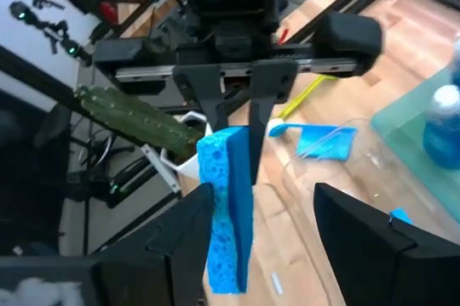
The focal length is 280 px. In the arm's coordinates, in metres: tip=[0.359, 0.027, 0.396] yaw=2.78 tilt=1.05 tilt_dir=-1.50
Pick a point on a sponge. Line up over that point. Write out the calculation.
Sponge: at (228, 213)
Going straight down, the gripper lands at: (419, 285)
Error right in the picture ~ -0.014 m
Error up in the picture ~ -0.005 m (measured parallel to the ground, though from here the point appears above the landing spot)
Picture right, in the arm's axes = (cos(yaw), sin(yaw)) = (cos(2.78), sin(2.78)) = (-0.935, 0.354)
Picture up, in the arm's axes = (-sin(yaw), cos(yaw)) = (-0.354, -0.935)
Move = error right * picture right + error up * picture up = -0.014 * (-0.935, 0.354) + (-0.005) * (-0.354, -0.935) = (0.015, 0.000) m
New position = tip + move = (0.359, 0.027) + (0.015, 0.000) = (0.374, 0.027) m
Length of the move = sqrt(0.015**2 + 0.000**2) = 0.015 m
Lined up already (within 0.02 m)? 0.015 < 0.02, so yes
